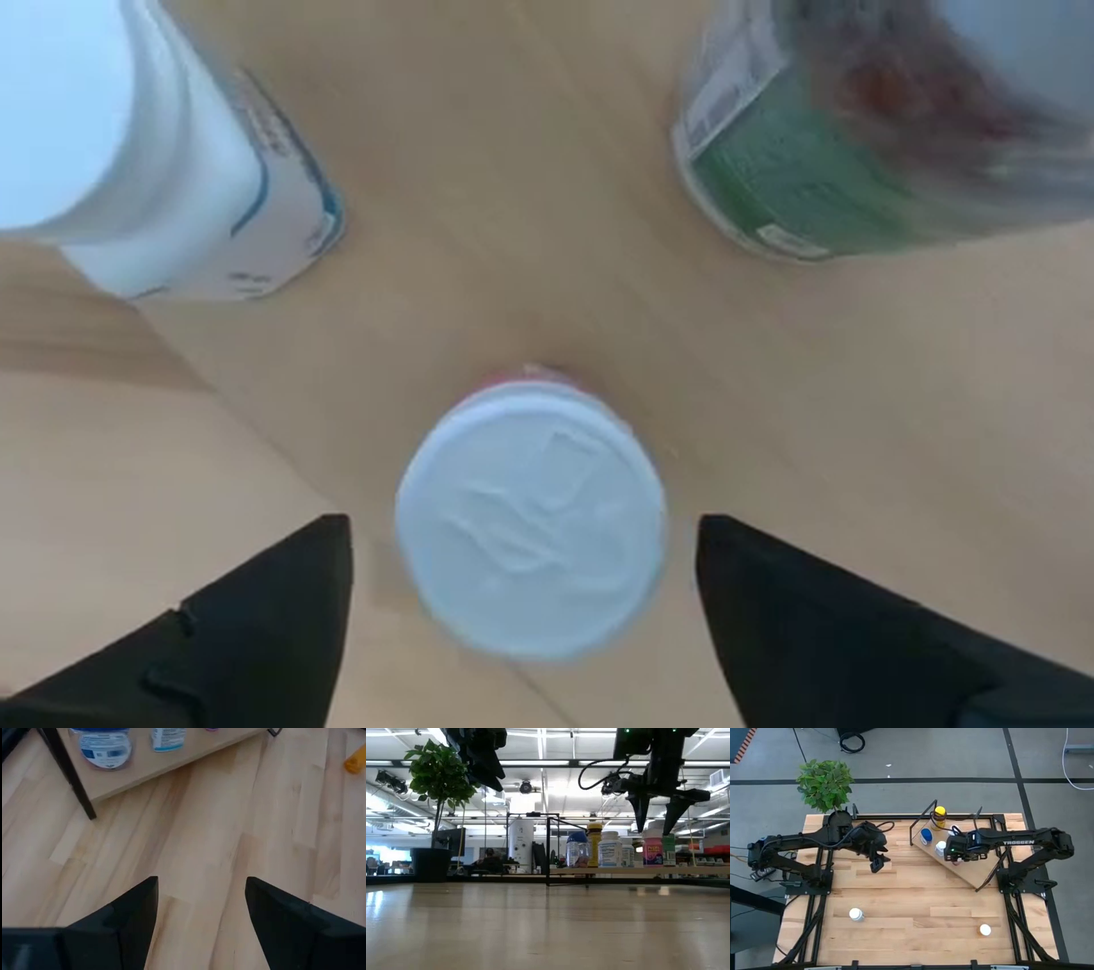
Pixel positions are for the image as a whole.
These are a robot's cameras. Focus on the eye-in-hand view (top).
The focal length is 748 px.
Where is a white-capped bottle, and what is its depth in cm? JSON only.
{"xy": [530, 519], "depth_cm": 10.5}
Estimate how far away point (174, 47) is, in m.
0.108
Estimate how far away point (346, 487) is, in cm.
18.6
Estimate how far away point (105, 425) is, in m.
0.240
